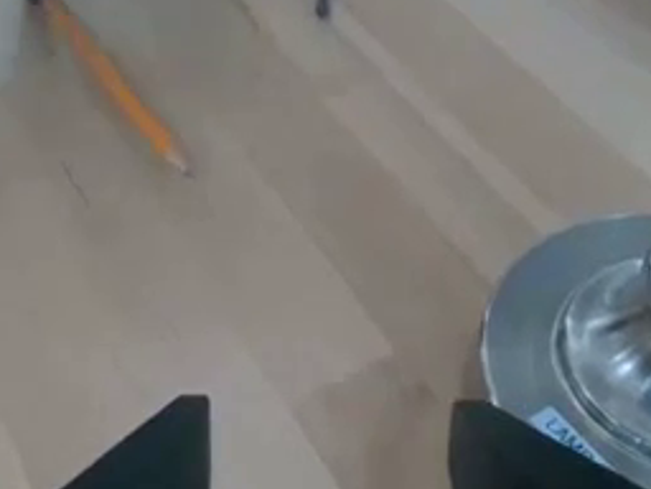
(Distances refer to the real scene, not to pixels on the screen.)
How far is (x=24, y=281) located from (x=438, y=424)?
0.175 meters

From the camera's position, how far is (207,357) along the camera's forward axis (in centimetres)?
31.0

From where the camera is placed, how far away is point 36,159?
0.377m

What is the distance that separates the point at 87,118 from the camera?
15.54 inches

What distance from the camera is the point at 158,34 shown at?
1.427 feet

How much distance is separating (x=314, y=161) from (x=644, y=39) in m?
0.183

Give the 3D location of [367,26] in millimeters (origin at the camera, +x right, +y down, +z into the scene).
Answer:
(20, -111, 438)

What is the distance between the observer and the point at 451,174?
372 millimetres

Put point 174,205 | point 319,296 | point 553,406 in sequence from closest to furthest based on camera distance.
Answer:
point 553,406
point 319,296
point 174,205

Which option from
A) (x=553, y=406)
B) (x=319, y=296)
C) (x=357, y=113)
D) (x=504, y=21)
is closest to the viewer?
(x=553, y=406)

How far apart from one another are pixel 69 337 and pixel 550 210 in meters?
0.205

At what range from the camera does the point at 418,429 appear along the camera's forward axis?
0.961ft

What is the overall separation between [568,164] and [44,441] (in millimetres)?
248

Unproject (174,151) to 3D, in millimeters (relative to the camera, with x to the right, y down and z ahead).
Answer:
(-70, -42, 380)

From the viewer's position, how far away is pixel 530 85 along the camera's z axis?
1.341 feet

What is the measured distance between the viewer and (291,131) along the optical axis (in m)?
0.388

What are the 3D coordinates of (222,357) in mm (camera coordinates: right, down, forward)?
(-39, 43, 310)

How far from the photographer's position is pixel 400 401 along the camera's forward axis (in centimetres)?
30.0

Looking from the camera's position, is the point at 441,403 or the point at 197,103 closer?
the point at 441,403

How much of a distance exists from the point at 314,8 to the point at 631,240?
222 millimetres

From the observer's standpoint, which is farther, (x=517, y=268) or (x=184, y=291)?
(x=184, y=291)

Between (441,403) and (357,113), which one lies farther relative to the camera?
(357,113)

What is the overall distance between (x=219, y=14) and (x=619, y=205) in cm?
22.4
